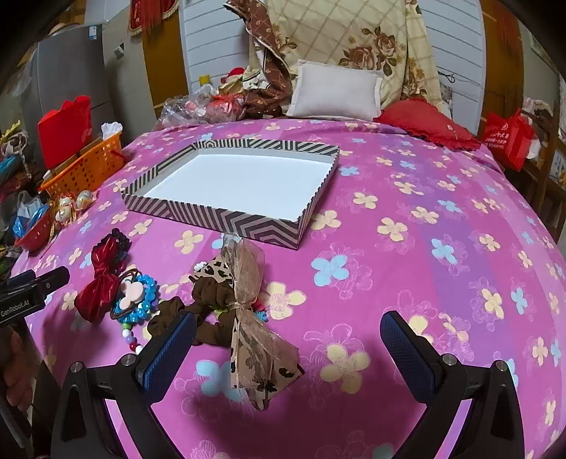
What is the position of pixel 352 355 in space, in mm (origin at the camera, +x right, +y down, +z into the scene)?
(50, 78, 144)

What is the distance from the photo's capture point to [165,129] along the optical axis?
749mm

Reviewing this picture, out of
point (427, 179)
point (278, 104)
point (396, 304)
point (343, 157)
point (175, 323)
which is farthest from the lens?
point (278, 104)

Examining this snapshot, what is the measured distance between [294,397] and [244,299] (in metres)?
0.079

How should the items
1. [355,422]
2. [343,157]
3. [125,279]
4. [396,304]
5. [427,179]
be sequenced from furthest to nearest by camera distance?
[343,157] > [427,179] > [125,279] > [396,304] > [355,422]

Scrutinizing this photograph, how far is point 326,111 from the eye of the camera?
76.7cm

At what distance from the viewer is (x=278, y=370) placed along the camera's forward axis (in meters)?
0.133

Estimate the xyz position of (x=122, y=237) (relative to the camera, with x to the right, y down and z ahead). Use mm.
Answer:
(-229, -19, 247)

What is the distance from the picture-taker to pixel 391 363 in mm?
135

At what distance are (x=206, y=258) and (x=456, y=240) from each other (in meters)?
0.308

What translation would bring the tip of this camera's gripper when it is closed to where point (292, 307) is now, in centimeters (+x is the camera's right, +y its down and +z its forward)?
(0.5, 1.1, 4.9)

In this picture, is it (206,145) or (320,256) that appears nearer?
(320,256)

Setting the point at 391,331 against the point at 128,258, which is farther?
the point at 128,258

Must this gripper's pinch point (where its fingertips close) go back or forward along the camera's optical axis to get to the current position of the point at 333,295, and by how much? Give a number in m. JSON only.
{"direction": "forward", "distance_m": 0.054}

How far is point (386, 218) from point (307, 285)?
5.57 inches

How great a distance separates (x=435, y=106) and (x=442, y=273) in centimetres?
99.7

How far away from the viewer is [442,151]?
17.97 inches

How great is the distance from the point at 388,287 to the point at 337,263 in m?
0.055

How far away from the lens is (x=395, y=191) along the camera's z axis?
0.298m

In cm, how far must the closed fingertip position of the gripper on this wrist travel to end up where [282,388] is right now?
6.0

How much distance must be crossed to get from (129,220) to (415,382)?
39.9 cm

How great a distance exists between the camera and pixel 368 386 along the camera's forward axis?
12.6cm

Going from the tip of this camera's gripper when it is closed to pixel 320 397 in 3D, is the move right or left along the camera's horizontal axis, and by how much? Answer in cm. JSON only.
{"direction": "right", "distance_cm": 2.3}

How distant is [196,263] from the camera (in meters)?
0.219

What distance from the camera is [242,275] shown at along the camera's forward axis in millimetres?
159

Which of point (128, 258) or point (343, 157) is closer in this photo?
point (128, 258)

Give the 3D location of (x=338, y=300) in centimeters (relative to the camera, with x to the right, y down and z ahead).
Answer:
(4.6, 4.2, 17.9)
